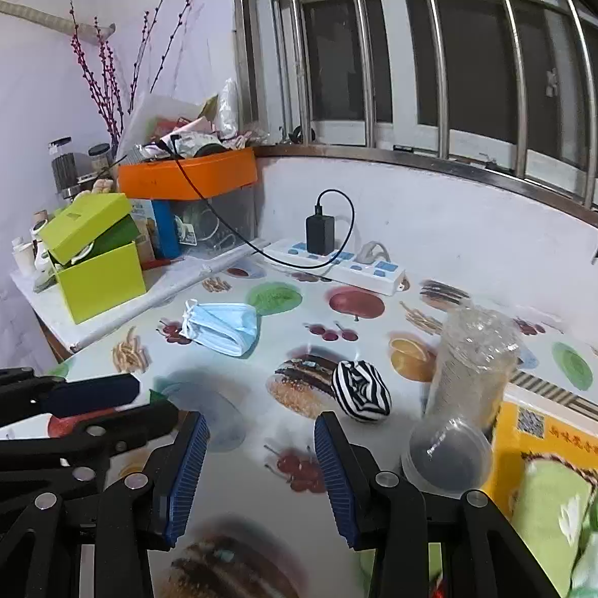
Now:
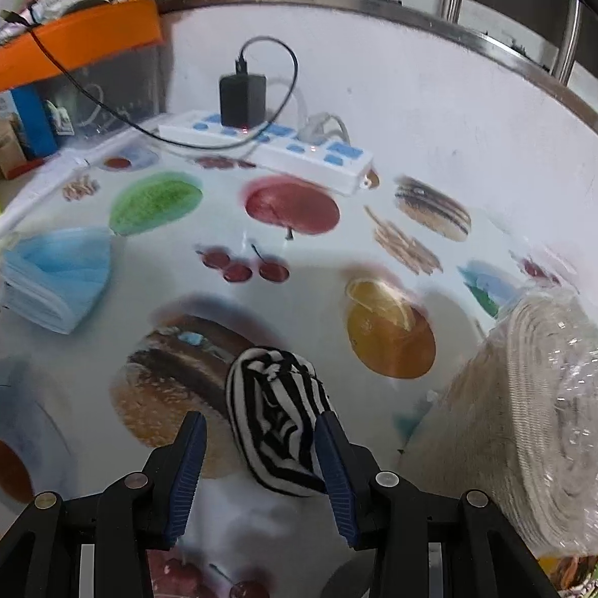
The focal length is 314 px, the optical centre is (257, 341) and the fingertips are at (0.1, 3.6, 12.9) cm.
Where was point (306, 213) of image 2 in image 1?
[365, 307]
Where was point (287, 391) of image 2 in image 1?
[364, 369]
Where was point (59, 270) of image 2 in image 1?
[234, 323]
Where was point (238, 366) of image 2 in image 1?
[339, 365]
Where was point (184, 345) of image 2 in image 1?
[306, 366]
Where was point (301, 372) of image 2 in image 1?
[370, 366]
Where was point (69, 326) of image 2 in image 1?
[241, 353]
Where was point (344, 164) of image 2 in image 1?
[386, 275]
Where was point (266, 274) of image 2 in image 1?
[345, 337]
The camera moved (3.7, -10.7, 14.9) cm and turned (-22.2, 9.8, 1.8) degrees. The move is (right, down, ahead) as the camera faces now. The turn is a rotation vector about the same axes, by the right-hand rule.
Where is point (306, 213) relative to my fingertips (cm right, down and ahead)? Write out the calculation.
Same point in image 1: (365, 307)
Lens distortion: too large to triangulate
Estimated depth ≈ 25.2 cm
Right of the camera ≈ 4.2 cm
Down from the camera ≈ -11.0 cm
From the fingertips = (right, down, depth) - fingertips = (4.2, -11.0, 25.2) - (0.1, 3.6, 12.9) = (4.1, -14.6, 12.3) cm
If I closed now, would that point be between the fingertips? no
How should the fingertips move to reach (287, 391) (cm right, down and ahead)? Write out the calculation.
Same point in image 1: (364, 369)
Lens distortion: small
Corrected for the turn = (364, 369) rotated by (22.2, -9.8, -1.8) degrees = (308, 243)
Shift in y = 243 - 391 = -148 px
Pixels from centre = 243 - 341 = -98 px
Depth = (focal length · move down - pixels from centre · move ahead) / shift = (314 · (-10.7) - (-98) · 14.9) / (-148) = (-3359.8 - (-1460.2)) / (-148) = -1899.6 / (-148) = 12.8 cm
Right of the camera = (x - centre x) · depth / focal length = (287 - 257) · 12.8 / 314 = 1.2 cm
Down from the camera = (y - centre y) · depth / focal length = (391 - 341) · 12.8 / 314 = 2.0 cm
From the fingertips = (right, down, depth) - fingertips = (1.2, 2.0, 12.8) - (0.1, 3.6, 12.9) = (1.1, -1.6, -0.1) cm
If I closed now, would that point be between the fingertips? maybe
